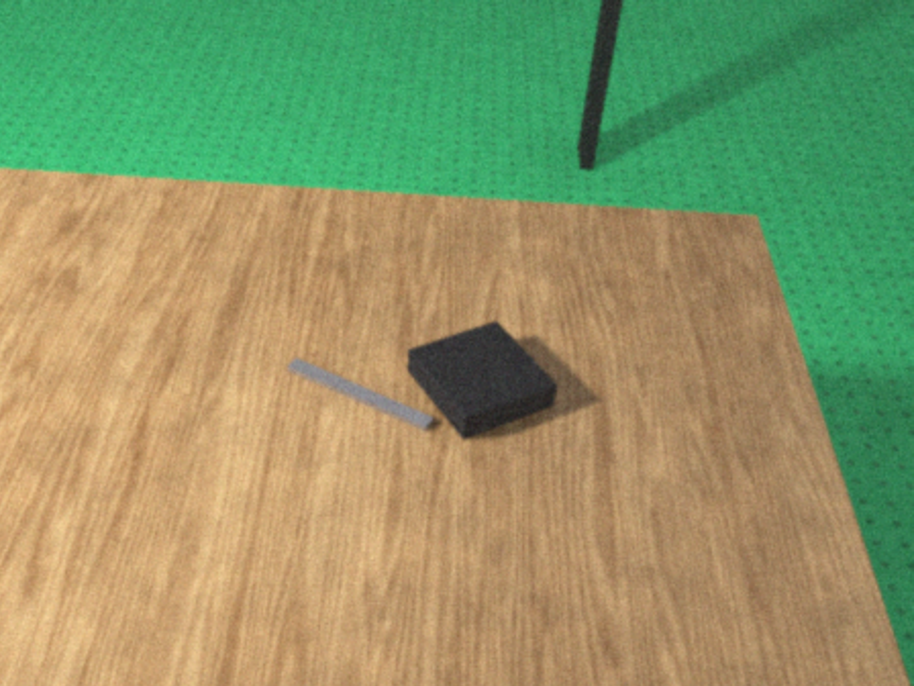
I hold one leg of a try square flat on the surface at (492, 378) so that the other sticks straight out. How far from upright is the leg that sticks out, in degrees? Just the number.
0

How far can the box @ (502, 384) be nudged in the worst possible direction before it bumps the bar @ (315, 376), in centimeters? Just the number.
1.5

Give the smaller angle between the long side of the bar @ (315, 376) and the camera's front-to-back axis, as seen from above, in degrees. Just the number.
65

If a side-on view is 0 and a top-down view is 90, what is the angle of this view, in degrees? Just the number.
40

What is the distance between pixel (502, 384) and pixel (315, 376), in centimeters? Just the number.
21.4

